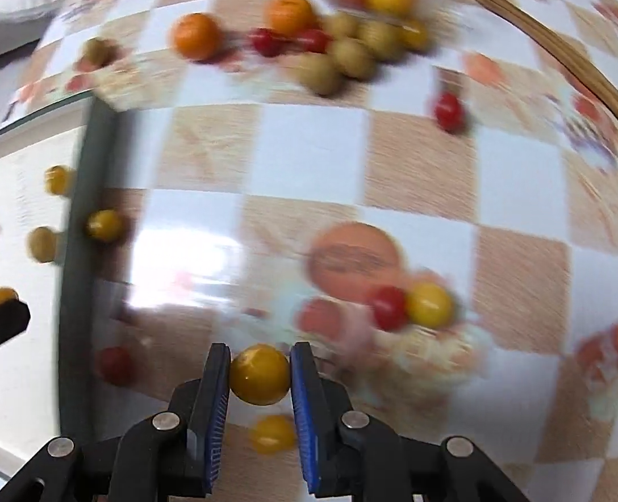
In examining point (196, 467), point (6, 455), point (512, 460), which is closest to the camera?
point (196, 467)

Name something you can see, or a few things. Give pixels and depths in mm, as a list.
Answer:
- yellow tomato [430,305]: 155 mm

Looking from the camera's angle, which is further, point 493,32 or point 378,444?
point 493,32

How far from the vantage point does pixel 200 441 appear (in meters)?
0.065

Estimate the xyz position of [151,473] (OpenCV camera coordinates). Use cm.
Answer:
(-2.9, 4.3, 5.2)

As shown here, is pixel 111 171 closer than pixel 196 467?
No

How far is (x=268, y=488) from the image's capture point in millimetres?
159

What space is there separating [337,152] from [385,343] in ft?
0.353

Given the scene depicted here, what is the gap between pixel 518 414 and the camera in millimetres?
152

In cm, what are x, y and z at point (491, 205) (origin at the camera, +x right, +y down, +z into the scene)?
(10.4, -2.6, 17.8)

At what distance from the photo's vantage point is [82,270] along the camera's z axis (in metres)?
0.186

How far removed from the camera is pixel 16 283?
7.97 inches

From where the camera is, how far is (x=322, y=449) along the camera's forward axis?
6.8 cm

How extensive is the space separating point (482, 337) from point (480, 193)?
7.8 cm

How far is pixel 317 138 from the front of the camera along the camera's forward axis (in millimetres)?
198

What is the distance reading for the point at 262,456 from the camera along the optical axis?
0.164m

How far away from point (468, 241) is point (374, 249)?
0.053 meters

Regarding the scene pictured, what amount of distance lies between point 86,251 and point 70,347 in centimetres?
6.3
